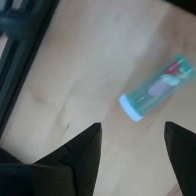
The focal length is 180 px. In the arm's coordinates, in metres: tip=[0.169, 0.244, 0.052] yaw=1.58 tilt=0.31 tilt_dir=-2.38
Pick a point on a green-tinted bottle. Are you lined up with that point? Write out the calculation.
Green-tinted bottle: at (156, 93)
Where the gripper would land: (139, 116)
Gap right in the image ≈ 0.013 m
Gap up in the image ≈ 0.018 m
Image right, in the arm's axes = (cos(yaw), sin(yaw)) = (cos(1.58), sin(1.58)) = (-0.009, 1.000)
Image up, in the arm's axes = (-sin(yaw), cos(yaw)) = (-1.000, -0.009)
Move = gap right × image right + gap up × image up = 0.013 × (-0.009, 1.000) + 0.018 × (-1.000, -0.009) = (-0.018, 0.013) m
New position = tip + move = (0.169, 0.244) + (-0.018, 0.013) = (0.151, 0.257) m
Length of the move = √((-0.018)² + 0.013²) = 0.022 m
Lined up (within 0.02 m)? 0.022 ≥ 0.02, so no
